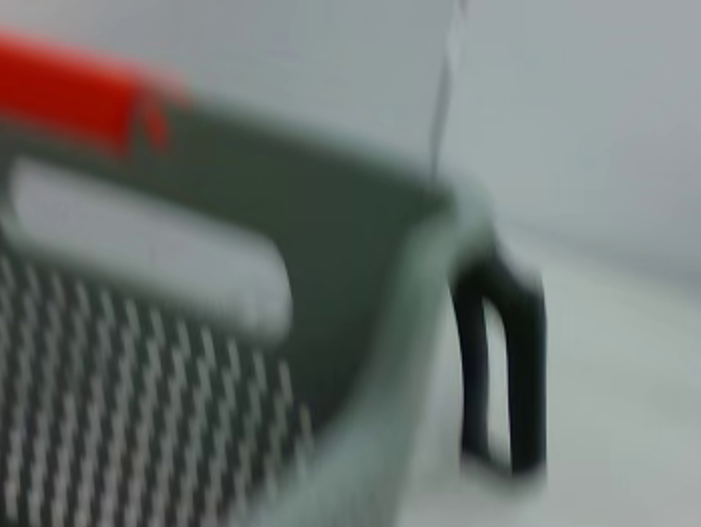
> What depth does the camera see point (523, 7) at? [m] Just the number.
0.903
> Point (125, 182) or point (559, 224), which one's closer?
point (125, 182)
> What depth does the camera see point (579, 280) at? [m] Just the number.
0.802
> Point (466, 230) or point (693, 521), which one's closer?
point (466, 230)
